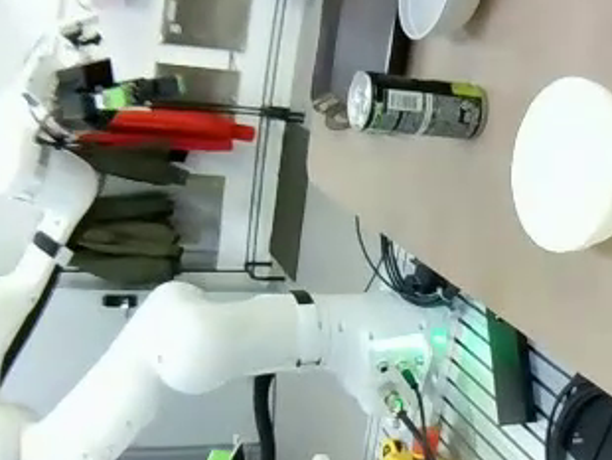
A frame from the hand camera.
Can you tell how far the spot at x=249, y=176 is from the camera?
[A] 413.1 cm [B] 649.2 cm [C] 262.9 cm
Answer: A
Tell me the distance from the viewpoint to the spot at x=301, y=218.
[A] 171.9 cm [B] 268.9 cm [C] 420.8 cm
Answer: C
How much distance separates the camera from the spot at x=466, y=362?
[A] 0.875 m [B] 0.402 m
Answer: A
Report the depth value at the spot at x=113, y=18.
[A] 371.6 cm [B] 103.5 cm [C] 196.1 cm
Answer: A
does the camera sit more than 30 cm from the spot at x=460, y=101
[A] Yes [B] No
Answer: A
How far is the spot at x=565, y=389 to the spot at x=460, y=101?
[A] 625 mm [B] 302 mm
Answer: B
